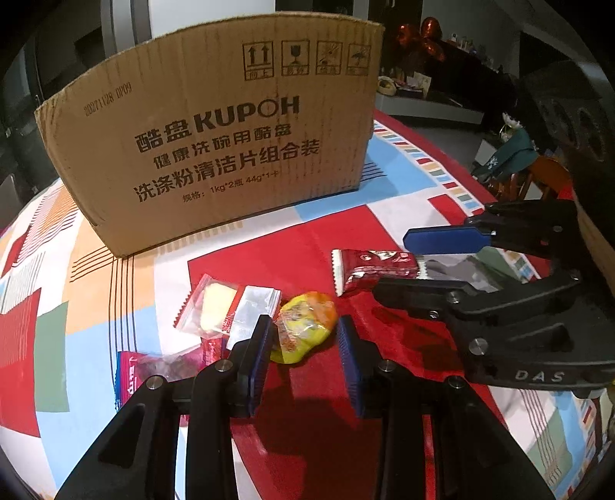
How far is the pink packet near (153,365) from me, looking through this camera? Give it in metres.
0.106
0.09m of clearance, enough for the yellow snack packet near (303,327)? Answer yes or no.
Yes
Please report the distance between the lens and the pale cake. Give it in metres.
0.135
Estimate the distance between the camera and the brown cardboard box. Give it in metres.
0.117
